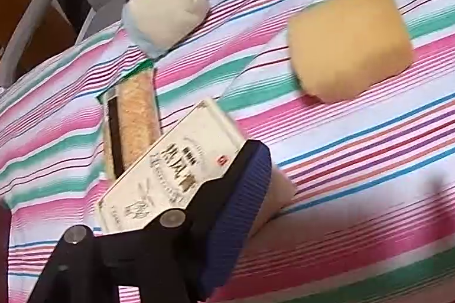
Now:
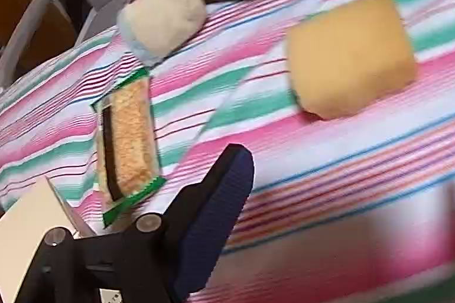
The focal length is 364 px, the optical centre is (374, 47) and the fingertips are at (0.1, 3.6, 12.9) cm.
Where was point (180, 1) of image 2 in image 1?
out of view
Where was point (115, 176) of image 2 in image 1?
[122, 163]
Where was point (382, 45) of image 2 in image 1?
[379, 32]
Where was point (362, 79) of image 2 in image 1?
[360, 64]
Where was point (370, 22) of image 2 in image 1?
[368, 11]
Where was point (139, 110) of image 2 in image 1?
[144, 99]
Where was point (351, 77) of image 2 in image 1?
[350, 63]
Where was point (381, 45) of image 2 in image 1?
[378, 32]
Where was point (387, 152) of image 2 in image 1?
[385, 132]
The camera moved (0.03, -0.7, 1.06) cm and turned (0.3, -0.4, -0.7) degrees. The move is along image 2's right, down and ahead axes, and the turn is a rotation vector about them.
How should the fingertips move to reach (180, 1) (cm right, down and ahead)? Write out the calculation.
Same point in image 1: out of view, so can't triangulate
Depth by eye ≈ 24.8 cm
Right of the camera ≈ -14.8 cm
Down from the camera ≈ -3.6 cm
Offset = (right, down, depth) - fingertips = (-14.8, -3.6, 24.8) - (0.1, 3.6, 12.9) = (-14.9, -7.2, 11.9) cm
Between the fingers? no
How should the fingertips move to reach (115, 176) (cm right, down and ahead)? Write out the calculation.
Same point in image 1: (122, 163)
Lens distortion: too large to triangulate
Depth by eye ≈ 17.7 cm
Right of the camera ≈ -16.5 cm
Down from the camera ≈ 8.2 cm
Offset = (right, down, depth) - fingertips = (-16.5, 8.2, 17.7) - (0.1, 3.6, 12.9) = (-16.6, 4.6, 4.8) cm
Between the fingers? no
